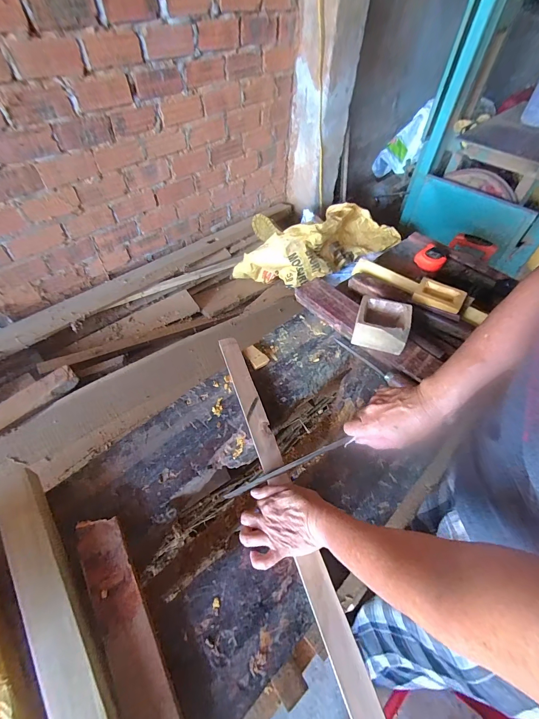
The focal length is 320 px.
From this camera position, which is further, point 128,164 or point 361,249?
point 361,249

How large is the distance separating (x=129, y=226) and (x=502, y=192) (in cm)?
173.9

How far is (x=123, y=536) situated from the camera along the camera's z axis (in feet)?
1.498

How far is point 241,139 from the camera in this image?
4.606 ft

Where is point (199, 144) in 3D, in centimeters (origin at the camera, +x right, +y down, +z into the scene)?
(-28.3, -87.1, 128.6)

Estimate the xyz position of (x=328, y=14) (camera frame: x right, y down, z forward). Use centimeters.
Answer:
(20.4, -119.9, 110.4)

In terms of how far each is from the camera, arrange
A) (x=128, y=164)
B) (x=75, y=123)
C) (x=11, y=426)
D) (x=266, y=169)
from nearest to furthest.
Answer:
(x=11, y=426) → (x=75, y=123) → (x=128, y=164) → (x=266, y=169)

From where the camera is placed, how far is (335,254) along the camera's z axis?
4.751 ft

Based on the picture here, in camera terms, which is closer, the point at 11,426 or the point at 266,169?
the point at 11,426

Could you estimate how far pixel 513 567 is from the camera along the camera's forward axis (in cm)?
19.2

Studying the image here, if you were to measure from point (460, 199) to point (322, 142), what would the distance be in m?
0.756

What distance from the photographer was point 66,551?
0.440 meters

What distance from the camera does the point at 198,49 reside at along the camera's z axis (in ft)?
3.616

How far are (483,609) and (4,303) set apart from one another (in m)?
1.492

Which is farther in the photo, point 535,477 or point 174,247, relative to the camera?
point 174,247

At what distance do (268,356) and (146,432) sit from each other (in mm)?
272

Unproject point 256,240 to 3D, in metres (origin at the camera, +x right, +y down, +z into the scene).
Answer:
(-0.063, -0.597, 1.593)

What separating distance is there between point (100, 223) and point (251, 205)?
77.1 cm

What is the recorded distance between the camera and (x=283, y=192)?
1.746 meters

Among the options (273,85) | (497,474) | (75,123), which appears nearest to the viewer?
(497,474)

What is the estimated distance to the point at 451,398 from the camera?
0.375 meters

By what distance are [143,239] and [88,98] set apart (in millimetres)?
485

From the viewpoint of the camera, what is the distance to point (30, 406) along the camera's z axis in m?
0.858
